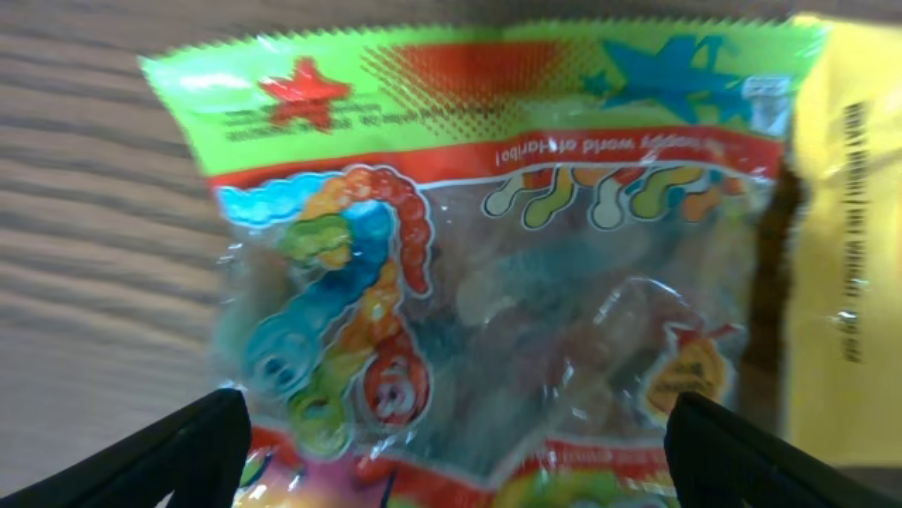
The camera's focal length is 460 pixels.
1. Test item: indicate whether the yellow packet is located left or right of the gripper.
right
2. Estimate how much forward motion is left before the fingertips draw level with the yellow packet. Answer in cm. Digits only.
1.8
